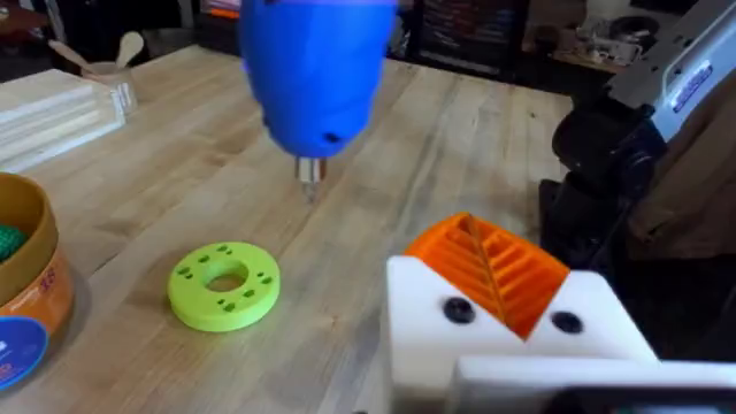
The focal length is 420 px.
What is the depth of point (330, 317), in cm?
35.0
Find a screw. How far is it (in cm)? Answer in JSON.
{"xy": [458, 308], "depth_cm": 11.5}
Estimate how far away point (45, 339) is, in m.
0.278
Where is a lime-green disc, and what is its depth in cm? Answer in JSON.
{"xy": [213, 311], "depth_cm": 31.8}
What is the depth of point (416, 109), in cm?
72.5
